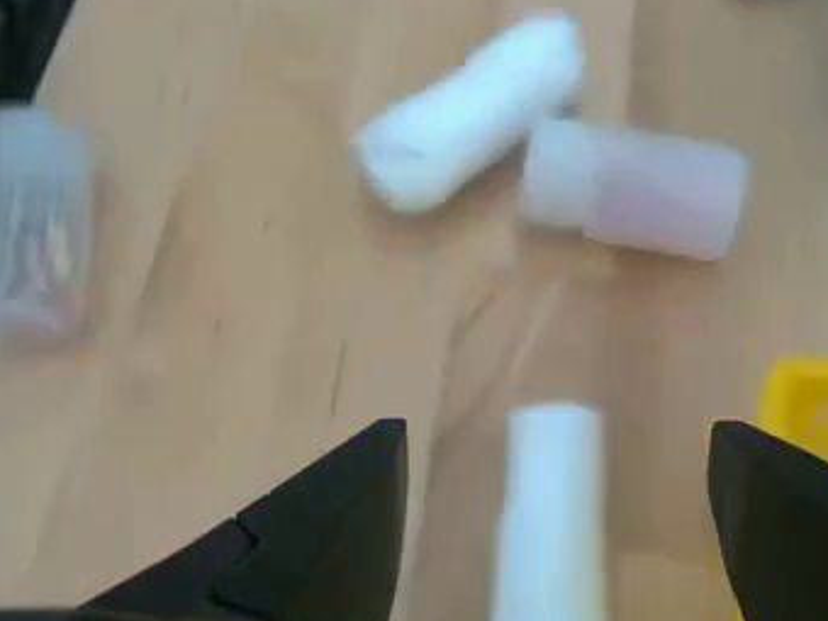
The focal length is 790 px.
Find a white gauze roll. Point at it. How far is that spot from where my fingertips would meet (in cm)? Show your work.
Where the fingertips would meet: pixel (575, 449), depth ≈ 10.9 cm
White gauze roll: pixel (446, 130), depth ≈ 22.5 cm
Ahead = object depth − fingertip depth = 22.5 − 10.9 = 11.6 cm
Right of the fingertips ≈ -2.5 cm
Down from the fingertips ≈ -7.1 cm
Distance = √(ahead² + right² + down²) = √(11.6² + (-2.5)² + (-7.1)²) = 13.8 cm
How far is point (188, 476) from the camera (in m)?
0.21
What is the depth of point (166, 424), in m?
0.22
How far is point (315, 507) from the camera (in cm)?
7.6
